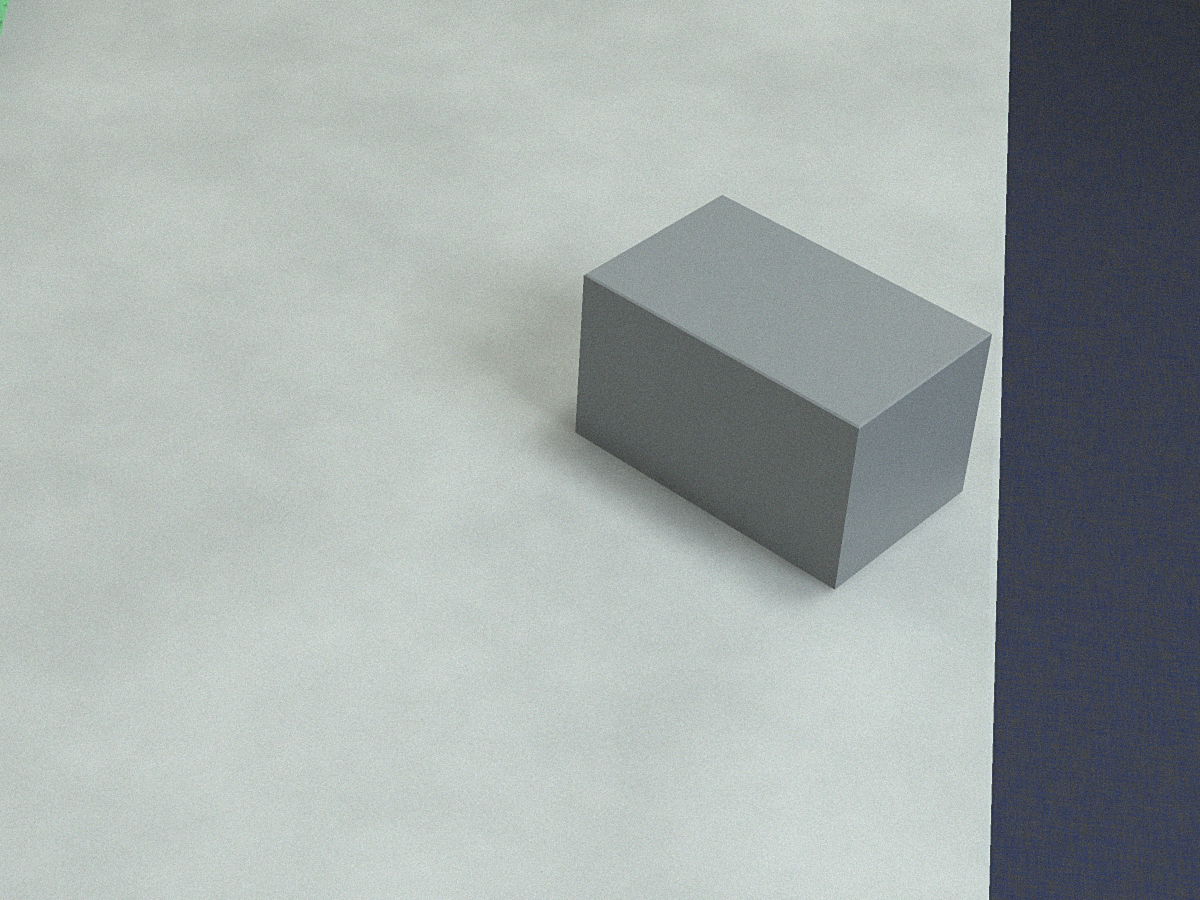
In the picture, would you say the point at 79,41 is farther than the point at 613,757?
Yes

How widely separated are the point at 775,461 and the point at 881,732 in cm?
7.1

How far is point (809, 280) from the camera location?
0.577m

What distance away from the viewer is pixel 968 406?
1.879ft

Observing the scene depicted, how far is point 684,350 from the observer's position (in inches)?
22.10

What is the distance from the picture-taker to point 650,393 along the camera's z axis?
0.577 metres

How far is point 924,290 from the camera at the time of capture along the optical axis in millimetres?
664

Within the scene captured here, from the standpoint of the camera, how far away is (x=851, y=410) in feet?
1.760

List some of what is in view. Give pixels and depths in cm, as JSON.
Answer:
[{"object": "block", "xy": [779, 386], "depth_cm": 54.4}]

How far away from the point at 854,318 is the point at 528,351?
0.105 m

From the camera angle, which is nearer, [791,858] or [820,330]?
[791,858]

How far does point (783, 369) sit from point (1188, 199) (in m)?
1.752

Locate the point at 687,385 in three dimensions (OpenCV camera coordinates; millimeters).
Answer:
(21, -15, 566)

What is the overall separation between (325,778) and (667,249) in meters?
0.162

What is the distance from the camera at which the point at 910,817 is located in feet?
1.664

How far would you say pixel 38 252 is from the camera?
65.7cm

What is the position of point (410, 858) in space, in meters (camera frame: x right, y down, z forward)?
(-0.040, 0.085, 0.491)

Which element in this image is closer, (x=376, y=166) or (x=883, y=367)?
(x=883, y=367)
